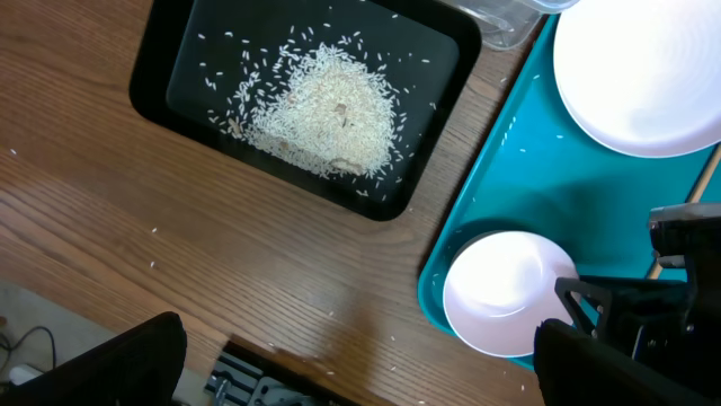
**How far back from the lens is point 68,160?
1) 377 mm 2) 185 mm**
1

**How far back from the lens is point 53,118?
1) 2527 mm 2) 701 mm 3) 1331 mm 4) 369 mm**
4

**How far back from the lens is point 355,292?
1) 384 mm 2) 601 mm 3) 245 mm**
1

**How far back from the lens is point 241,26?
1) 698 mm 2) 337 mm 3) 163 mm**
2

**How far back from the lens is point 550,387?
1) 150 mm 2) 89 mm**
2

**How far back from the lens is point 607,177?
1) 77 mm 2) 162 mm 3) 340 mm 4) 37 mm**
3

